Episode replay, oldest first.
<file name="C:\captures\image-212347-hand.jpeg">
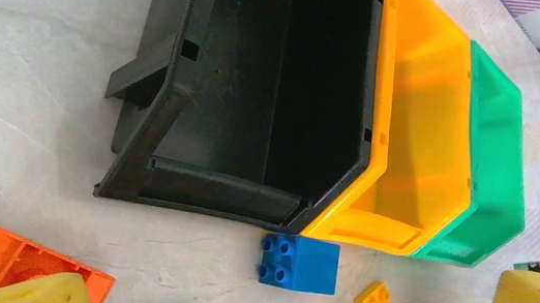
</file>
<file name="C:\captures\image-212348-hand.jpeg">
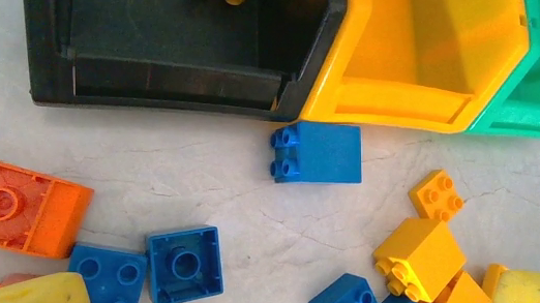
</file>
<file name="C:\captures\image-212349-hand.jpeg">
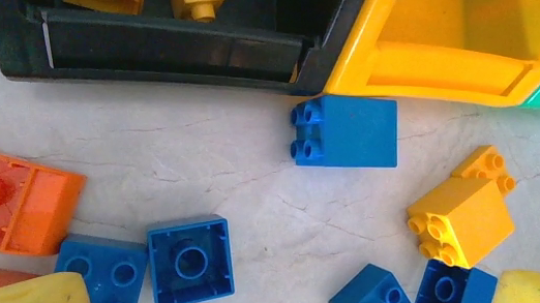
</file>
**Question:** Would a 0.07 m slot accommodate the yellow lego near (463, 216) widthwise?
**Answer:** yes

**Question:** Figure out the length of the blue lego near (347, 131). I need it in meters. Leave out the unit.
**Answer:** 0.048

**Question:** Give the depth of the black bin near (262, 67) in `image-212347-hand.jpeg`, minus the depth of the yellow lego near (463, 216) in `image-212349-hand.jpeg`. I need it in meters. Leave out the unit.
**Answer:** 0.073

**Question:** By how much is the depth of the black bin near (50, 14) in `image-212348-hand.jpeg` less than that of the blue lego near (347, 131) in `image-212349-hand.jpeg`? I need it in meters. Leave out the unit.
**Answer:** 0.041

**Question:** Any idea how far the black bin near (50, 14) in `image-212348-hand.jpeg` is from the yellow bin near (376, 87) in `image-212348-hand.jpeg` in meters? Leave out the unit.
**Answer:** 0.151

